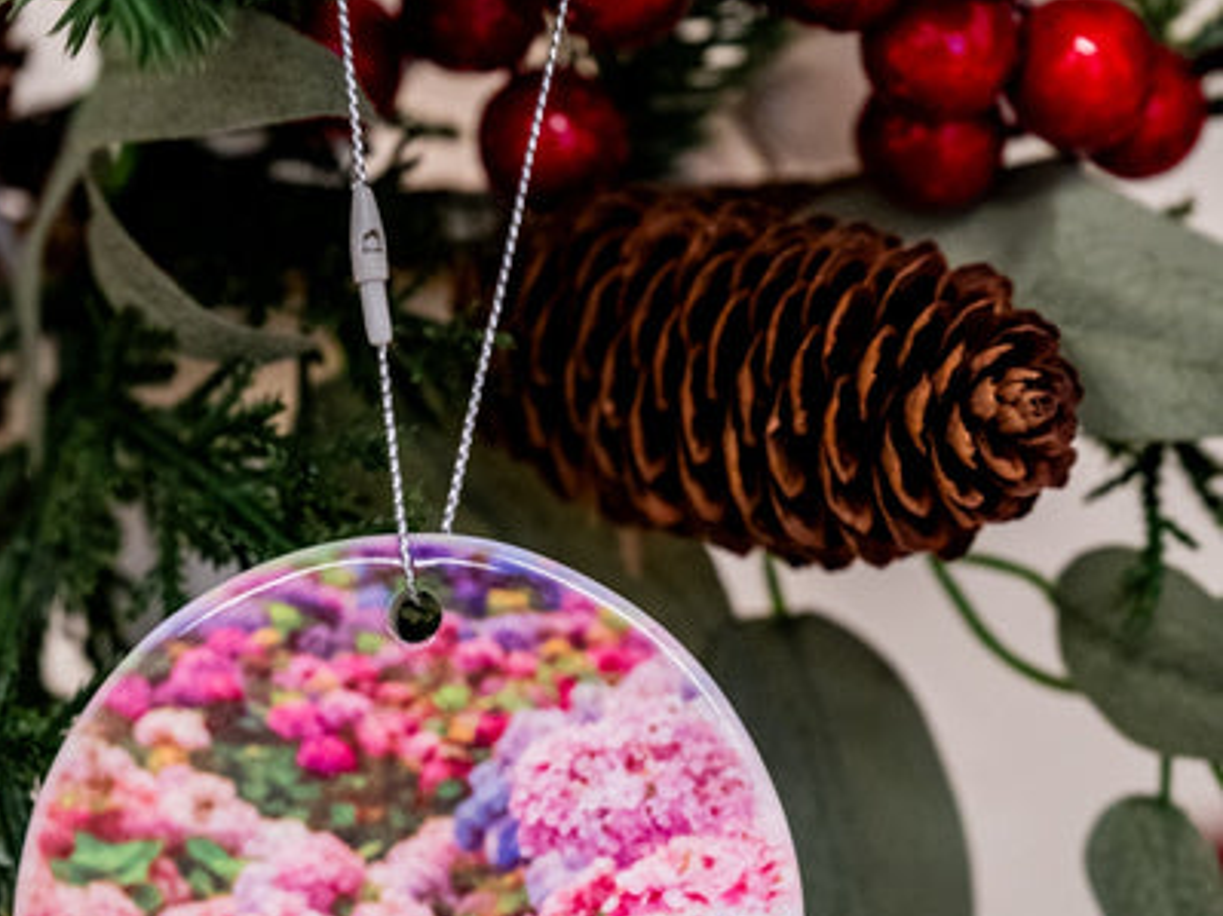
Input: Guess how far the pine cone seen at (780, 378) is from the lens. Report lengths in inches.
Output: 10.7 in.
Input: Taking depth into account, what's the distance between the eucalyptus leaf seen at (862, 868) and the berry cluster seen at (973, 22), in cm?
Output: 8.9 cm.
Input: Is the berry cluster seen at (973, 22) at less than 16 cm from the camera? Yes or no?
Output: No.
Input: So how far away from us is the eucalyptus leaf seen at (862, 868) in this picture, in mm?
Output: 311 mm.
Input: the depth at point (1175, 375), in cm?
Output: 28.0 cm.
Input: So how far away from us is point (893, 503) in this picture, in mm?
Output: 267 mm.
